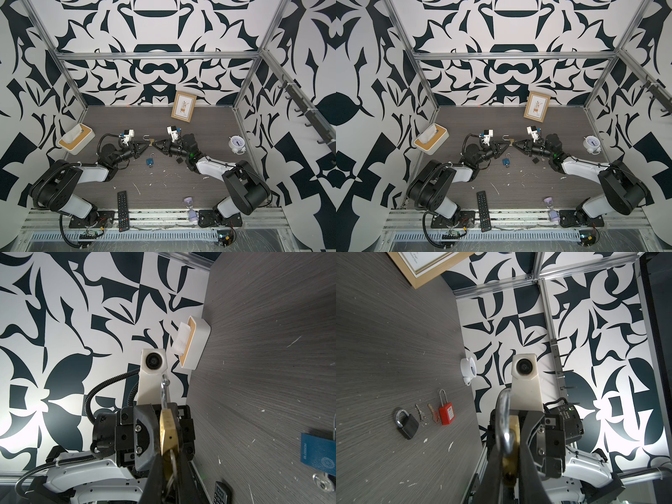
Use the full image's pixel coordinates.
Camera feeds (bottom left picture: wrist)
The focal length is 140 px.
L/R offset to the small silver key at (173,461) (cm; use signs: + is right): 0.3
